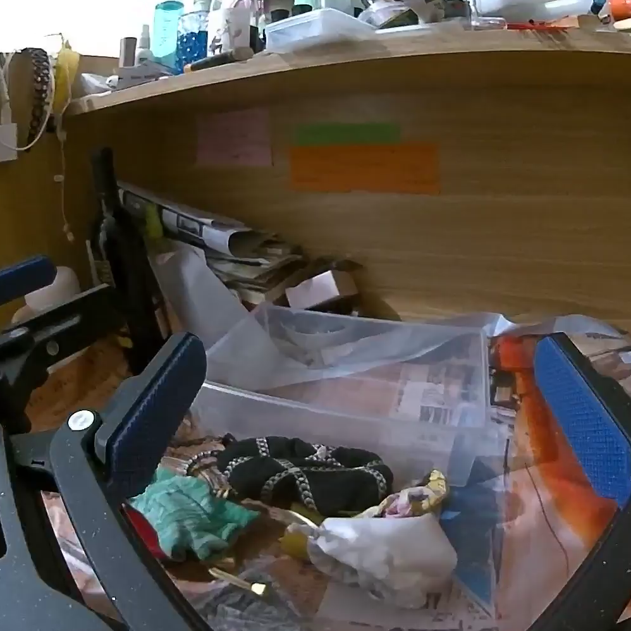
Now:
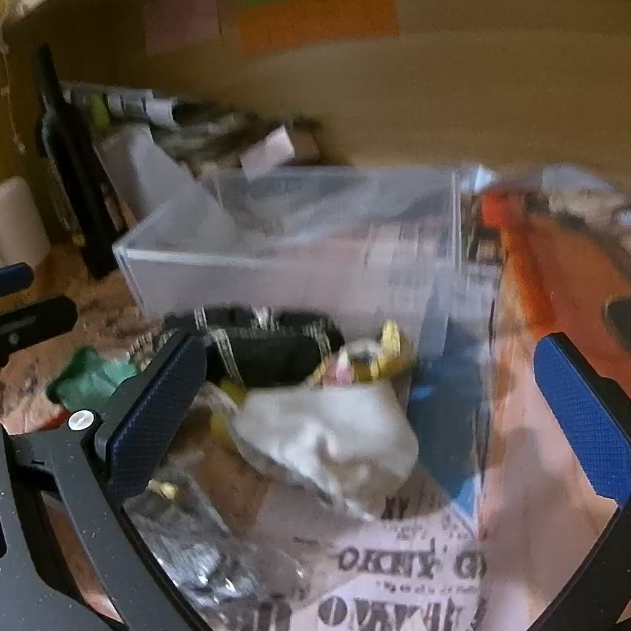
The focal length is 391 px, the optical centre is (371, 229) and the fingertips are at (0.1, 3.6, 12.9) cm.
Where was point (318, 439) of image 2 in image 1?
[386, 554]
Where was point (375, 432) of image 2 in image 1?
[425, 548]
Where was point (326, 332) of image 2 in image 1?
[380, 470]
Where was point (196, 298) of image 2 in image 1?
[249, 422]
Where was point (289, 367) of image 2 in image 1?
[354, 497]
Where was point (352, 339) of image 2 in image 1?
[404, 478]
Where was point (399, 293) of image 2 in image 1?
[429, 431]
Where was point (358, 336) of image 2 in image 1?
[403, 471]
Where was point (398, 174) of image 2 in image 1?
[429, 324]
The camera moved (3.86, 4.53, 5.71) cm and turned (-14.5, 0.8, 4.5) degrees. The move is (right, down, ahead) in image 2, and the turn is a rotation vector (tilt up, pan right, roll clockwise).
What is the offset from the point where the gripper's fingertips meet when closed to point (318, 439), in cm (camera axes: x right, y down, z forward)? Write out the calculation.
Same point in image 1: (386, 554)
Lens distortion: too large to triangulate
Depth by eye: about 13.9 cm
Right of the camera: about -2.1 cm
Down from the camera: about 8.4 cm
Offset = (right, down, depth) - fingertips = (-2.1, 8.4, 13.9) - (0.1, 3.6, 12.9) = (-2.2, 4.8, 1.0) cm
Between the fingers? no
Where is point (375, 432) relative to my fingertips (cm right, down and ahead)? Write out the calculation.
Same point in image 1: (425, 548)
Lens distortion: too large to triangulate
Depth by eye: about 14.4 cm
Right of the camera: about 0.1 cm
Down from the camera: about 8.3 cm
Offset = (right, down, depth) - fingertips = (0.1, 8.3, 14.4) - (0.1, 3.6, 12.9) = (0.0, 4.7, 1.5) cm
Between the fingers? no
